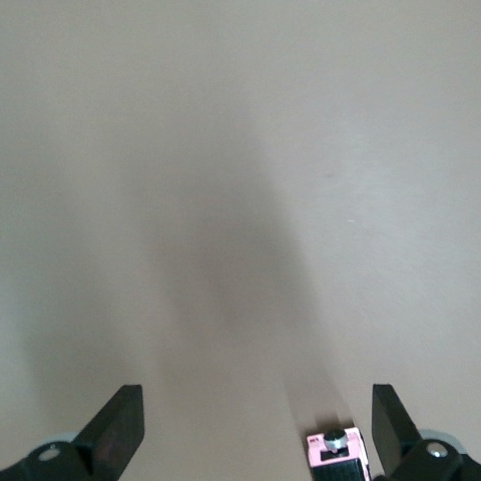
How much does the wrist need to advance for the fingertips to be even with the round grey knob seen at (336, 440) in millimeters? Roughly is fine. Reply in plain English.
Answer: 165 mm forward.
Identify whether the round grey knob seen at (336, 440) is left or right of the gripper in the image. Reply in plain English.
Answer: For the round grey knob seen at (336, 440), it's right.
